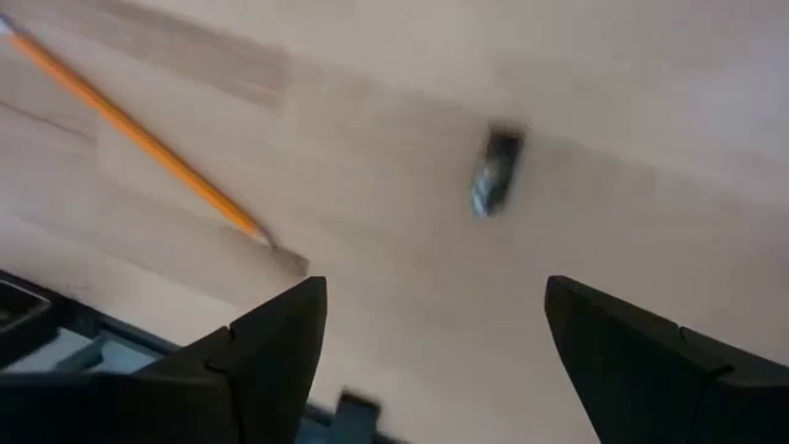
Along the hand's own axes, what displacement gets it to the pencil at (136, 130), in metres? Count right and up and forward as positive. [-0.142, 0.030, 0.107]
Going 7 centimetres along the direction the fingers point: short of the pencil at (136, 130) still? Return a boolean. True
